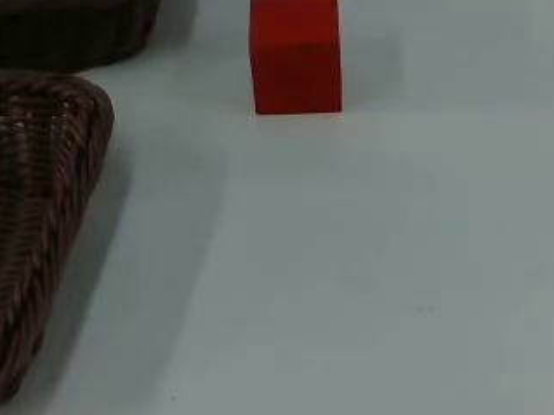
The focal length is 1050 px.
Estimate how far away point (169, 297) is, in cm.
51.2
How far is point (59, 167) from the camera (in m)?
0.500
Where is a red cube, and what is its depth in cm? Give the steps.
Location: (296, 23)
Edge pixels: (250, 53), (338, 49)
Apparent size = sqrt((338 - 250)^2 + (53 - 49)^2) = 88 px
Actual size ≈ 4.7 cm
Depth = focal length * actual size / apparent size = 1050 * 4.7 / 88 = 56.1 cm
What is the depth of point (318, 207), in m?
0.546
